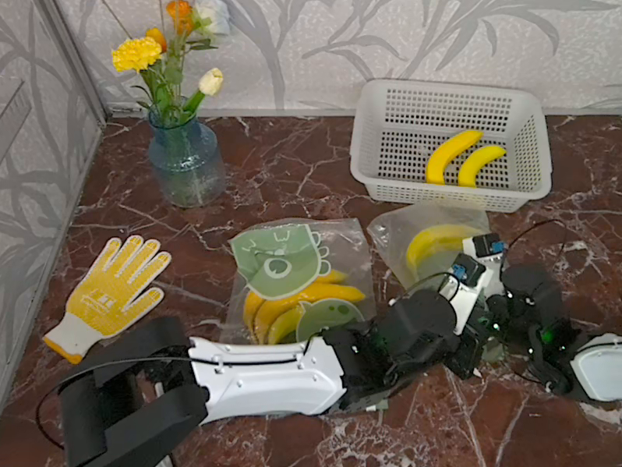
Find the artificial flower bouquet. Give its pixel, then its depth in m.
(158, 57), 0.881 m
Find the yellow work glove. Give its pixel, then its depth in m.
(117, 291), 0.958 m
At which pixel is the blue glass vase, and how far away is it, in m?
(185, 161), 1.002 m
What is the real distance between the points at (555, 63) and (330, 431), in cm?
82.9
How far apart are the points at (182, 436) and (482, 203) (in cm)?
70.5
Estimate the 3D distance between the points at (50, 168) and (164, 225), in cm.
25.4
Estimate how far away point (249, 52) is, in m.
1.156
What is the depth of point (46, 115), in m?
1.073
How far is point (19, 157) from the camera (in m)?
0.990
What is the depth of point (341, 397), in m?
0.585
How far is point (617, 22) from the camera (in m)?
1.109
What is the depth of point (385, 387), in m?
0.620
